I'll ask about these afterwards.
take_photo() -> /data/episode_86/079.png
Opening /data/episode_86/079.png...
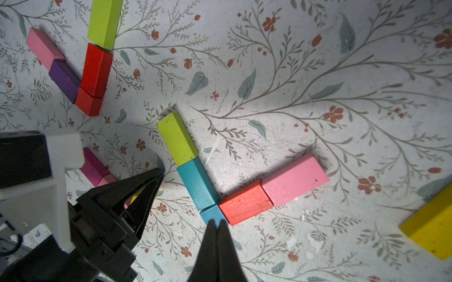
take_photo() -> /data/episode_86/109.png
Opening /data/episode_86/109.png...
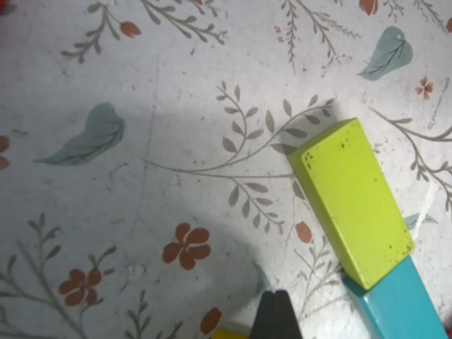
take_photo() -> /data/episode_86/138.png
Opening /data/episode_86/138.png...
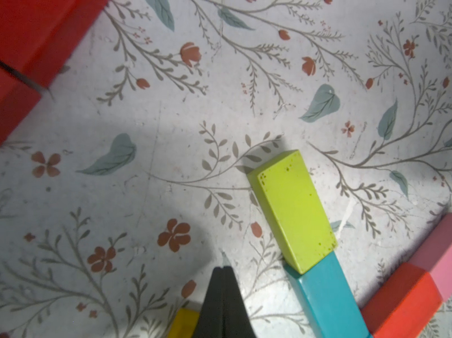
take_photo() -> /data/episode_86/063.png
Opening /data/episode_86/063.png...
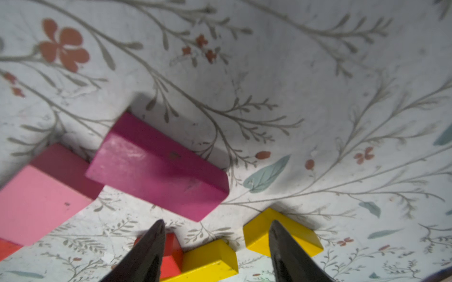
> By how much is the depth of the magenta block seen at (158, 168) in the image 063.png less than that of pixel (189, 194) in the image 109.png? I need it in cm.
3.0
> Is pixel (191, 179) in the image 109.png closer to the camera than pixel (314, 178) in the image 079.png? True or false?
true
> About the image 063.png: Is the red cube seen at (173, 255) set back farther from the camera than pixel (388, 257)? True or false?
false
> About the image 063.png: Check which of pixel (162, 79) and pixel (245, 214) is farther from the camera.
pixel (245, 214)
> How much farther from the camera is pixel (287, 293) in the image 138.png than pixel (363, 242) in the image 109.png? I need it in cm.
2.6
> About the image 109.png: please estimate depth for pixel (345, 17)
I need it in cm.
10.6
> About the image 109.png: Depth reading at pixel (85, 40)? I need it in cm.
9.5
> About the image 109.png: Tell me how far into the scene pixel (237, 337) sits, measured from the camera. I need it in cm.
10.1
